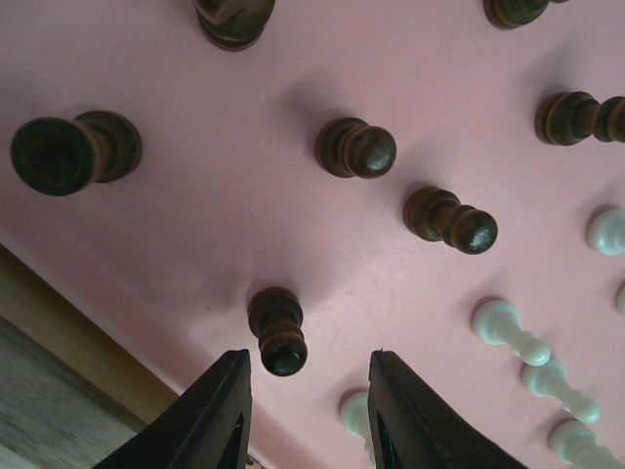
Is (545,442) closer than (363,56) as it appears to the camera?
No

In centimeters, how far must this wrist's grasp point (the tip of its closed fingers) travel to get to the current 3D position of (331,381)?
3.4

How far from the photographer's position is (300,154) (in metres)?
0.10

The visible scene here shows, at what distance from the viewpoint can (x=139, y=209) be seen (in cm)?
9.9

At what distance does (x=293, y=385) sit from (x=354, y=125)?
0.08 metres

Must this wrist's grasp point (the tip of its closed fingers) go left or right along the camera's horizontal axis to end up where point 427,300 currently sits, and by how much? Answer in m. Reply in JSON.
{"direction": "right", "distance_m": 0.038}

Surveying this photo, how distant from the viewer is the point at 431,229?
107 millimetres

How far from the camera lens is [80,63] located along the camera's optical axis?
0.288 ft

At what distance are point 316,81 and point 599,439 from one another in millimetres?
187

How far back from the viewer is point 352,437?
0.13 metres

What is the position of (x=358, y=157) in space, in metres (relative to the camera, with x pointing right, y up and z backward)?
(0.011, 0.017, -0.082)

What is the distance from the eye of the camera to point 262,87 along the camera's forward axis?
0.319 feet

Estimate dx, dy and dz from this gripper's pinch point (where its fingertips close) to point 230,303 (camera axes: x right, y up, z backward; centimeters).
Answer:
(-2.3, 1.5, -1.6)

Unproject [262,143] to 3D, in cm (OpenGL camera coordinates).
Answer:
(-1.2, 2.5, -10.1)

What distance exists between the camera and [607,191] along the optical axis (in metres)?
0.13

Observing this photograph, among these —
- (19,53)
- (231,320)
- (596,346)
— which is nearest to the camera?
(19,53)

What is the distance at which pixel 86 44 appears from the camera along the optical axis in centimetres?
8.7

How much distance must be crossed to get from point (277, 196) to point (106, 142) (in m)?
0.04

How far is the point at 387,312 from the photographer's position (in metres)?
0.12

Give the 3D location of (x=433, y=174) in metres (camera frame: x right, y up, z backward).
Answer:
(0.037, 0.018, -0.113)

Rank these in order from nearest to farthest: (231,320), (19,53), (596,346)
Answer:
(19,53) → (231,320) → (596,346)

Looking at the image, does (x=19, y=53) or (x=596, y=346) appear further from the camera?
(x=596, y=346)

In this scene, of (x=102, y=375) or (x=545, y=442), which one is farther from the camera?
(x=545, y=442)

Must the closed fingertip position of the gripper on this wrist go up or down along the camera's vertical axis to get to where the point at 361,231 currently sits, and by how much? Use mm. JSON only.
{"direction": "up", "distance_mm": 36}

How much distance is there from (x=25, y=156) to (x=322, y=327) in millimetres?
87

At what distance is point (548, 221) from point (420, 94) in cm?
6.3
